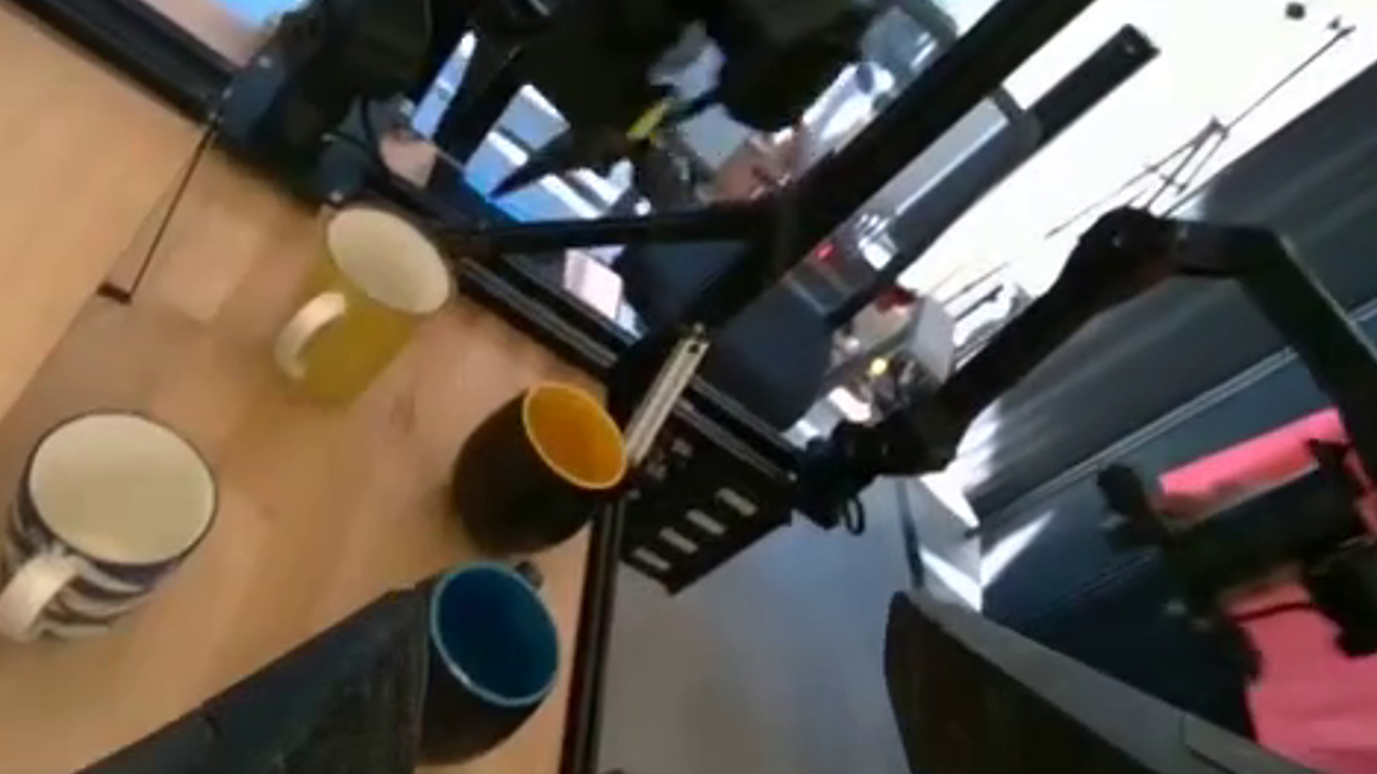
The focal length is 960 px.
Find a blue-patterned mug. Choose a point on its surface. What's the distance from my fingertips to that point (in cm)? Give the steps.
Where the fingertips would meet: pixel (653, 627), depth ≈ 11.0 cm
Blue-patterned mug: pixel (116, 498), depth ≈ 43.7 cm
Forward = object depth - fingertip depth = 43.7 - 11.0 = 32.7 cm
Right of the fingertips ≈ -21.7 cm
Down from the fingertips ≈ -0.1 cm
Straight-line distance = √(forward² + right² + down²) = √(32.7² + (-21.7)² + (-0.1)²) = 39.2 cm
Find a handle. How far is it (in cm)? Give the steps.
Pixel: (48, 569)
Edges: (4, 635), (59, 551)
Span in the image = √((59 - 4)² + (635 - 551)²) = 100 px
Real span ≈ 4.5 cm
Distance from the camera = focal length · real span / span in the image = 960 · 4.5 / 100 = 43.2 cm
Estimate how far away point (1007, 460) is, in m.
3.225
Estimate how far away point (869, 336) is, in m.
2.913
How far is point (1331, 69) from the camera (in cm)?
293.0
